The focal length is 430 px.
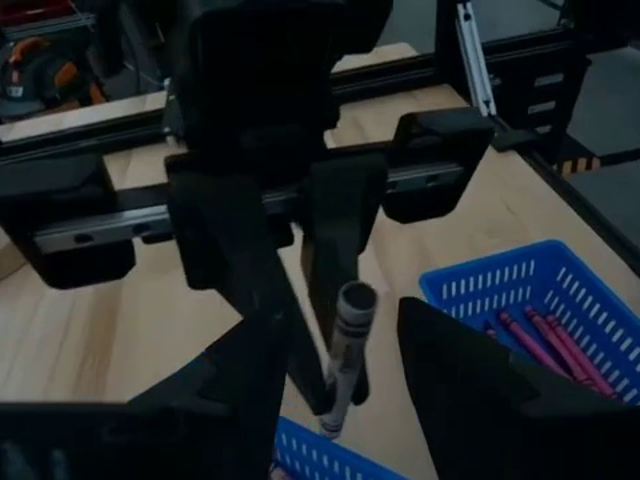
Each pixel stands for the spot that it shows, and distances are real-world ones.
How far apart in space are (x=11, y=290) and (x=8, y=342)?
0.072m

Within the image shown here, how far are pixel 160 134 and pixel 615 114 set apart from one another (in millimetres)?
2126

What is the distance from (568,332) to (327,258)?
259 millimetres

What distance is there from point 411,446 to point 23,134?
742mm

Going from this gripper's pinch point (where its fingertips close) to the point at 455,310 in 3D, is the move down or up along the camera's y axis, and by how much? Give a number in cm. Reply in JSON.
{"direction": "down", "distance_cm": 3.4}

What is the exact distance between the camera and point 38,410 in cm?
3.3

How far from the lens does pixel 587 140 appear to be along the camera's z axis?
1.867 meters

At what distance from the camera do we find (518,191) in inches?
17.79

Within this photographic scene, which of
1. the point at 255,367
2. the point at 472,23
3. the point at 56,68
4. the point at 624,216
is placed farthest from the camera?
the point at 56,68

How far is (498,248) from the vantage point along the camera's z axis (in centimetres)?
39.7

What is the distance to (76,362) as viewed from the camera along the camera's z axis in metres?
0.363

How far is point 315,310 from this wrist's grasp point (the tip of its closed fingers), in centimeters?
5.3

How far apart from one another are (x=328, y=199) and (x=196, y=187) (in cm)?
4.5

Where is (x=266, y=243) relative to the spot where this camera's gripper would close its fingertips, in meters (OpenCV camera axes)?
(-0.025, -0.019, 0.032)

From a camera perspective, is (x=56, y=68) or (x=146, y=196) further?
(x=56, y=68)

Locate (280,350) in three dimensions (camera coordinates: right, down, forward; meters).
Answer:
(-0.008, 0.023, 0.089)

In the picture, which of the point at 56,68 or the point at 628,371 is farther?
the point at 56,68

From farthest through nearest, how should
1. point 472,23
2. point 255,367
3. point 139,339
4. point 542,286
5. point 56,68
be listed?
point 56,68, point 472,23, point 139,339, point 542,286, point 255,367

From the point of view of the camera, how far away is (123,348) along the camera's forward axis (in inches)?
14.47

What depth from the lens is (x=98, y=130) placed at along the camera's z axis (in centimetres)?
64.4

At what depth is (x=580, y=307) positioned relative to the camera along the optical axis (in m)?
0.306

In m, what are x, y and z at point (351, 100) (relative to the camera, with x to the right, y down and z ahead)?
(0.046, -0.206, 0.642)

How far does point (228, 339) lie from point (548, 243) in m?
0.303

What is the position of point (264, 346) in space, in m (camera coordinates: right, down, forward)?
(-0.010, 0.019, 0.077)

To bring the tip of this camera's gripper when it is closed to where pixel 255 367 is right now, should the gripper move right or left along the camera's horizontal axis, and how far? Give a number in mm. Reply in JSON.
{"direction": "left", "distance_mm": 18}

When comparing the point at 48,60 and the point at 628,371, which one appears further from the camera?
the point at 48,60

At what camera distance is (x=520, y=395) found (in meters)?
0.061
